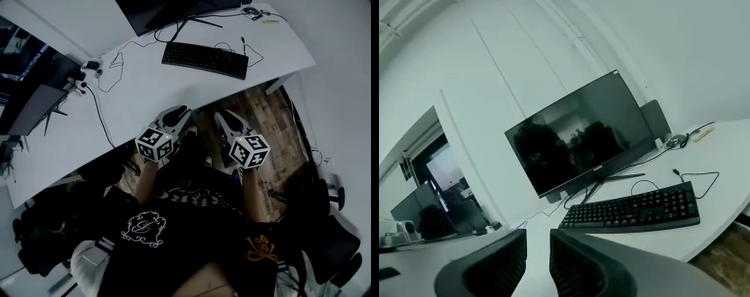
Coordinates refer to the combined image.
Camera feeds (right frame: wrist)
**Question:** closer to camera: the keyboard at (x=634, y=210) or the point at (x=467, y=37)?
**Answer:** Pretty sure it's the keyboard at (x=634, y=210).

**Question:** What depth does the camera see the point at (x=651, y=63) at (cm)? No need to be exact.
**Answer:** I'd estimate 84 cm.

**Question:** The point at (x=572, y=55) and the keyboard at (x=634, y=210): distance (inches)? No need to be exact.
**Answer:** They're about 38 in apart.

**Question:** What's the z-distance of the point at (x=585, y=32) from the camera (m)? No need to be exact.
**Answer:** Around 0.91 m.

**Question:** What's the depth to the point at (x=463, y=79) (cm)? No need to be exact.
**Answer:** Roughly 88 cm.

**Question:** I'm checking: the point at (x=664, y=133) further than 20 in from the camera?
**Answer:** Yes

